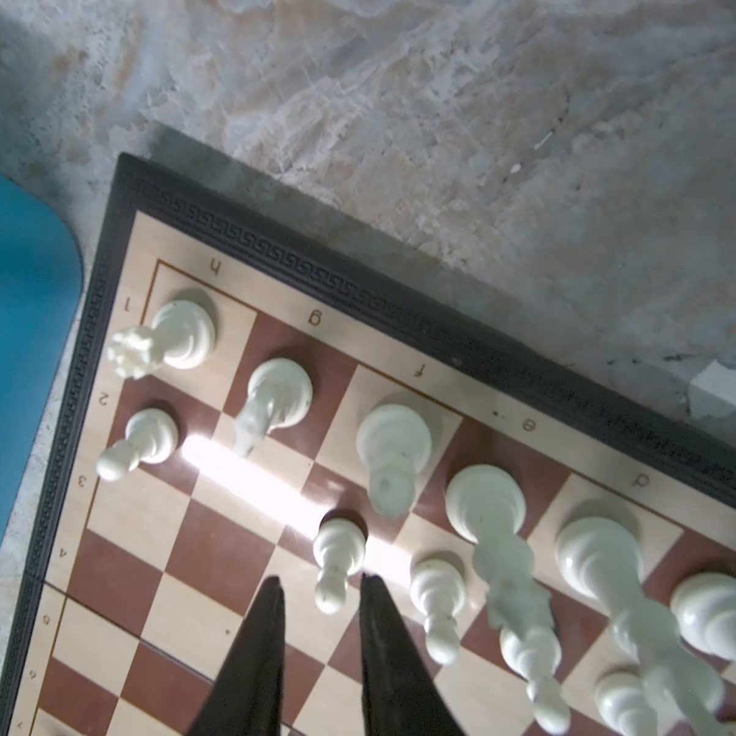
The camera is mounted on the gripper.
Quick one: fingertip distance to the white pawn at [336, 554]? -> 1.0 in
